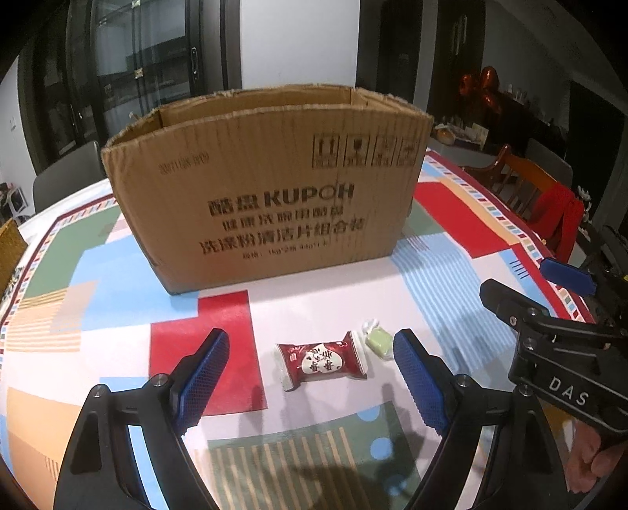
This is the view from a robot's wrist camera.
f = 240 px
> Compute the depth of pixel [127, 233] in camera coordinates. I need it in m.
0.273 m.
> Compute the depth of pixel [193, 279] in camera coordinates. I need it in m.
0.194 m.
> Compute the depth of pixel [207, 407] in camera coordinates. I need it in m.
0.140 m.
> Compute the depth of pixel [293, 99] in camera coordinates. I need it in m.
0.223 m.
> Compute the depth of pixel [167, 334] in camera coordinates. I need it in m.
0.176 m.
> Compute the depth of pixel [478, 158] in camera coordinates. I need it in m.
1.835 m.
